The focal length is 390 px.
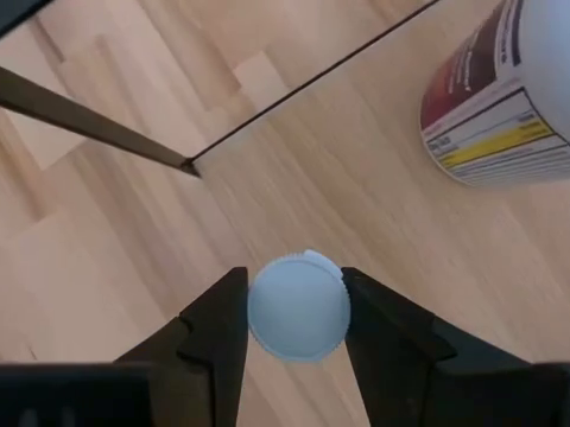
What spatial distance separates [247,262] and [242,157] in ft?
0.238

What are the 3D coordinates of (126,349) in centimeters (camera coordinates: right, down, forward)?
(-10.2, 8.7, 23.9)

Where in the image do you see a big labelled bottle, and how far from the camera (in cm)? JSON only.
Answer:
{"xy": [532, 89], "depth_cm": 9.7}

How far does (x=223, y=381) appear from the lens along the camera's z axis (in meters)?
0.069

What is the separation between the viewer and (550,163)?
11.5 cm

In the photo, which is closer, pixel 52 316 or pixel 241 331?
pixel 241 331

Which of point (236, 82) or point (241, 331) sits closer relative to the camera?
point (241, 331)

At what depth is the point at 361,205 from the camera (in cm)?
18.8

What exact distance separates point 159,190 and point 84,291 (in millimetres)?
82

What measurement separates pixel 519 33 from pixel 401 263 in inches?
4.46

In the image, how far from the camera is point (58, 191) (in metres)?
0.241

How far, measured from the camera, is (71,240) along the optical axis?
0.788 feet

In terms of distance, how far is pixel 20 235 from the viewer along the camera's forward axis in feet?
0.794

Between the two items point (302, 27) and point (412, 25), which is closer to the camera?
point (412, 25)

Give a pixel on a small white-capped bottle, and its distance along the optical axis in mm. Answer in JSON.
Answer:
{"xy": [299, 307], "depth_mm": 98}

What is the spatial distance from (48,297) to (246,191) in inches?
6.27

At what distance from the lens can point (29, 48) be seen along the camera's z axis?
0.241m

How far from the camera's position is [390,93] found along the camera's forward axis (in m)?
0.188

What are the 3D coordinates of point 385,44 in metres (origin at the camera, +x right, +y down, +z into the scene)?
(0.048, -0.082, 0.189)
